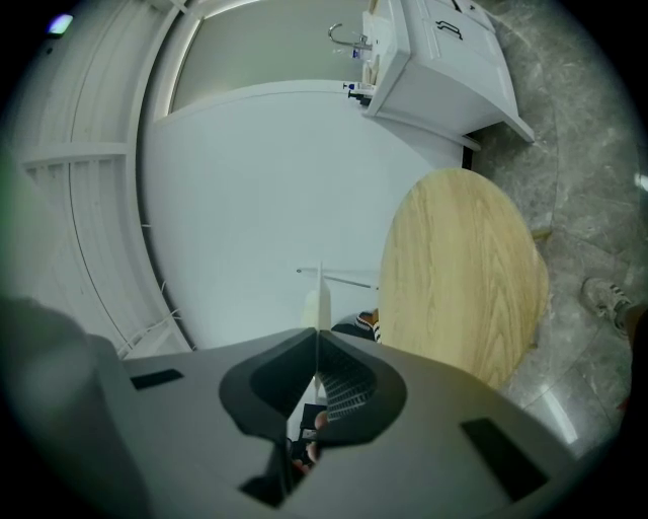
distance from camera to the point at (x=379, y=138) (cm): 71.2
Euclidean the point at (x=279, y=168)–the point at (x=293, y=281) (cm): 75.5
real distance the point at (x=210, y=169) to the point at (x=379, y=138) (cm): 108.8
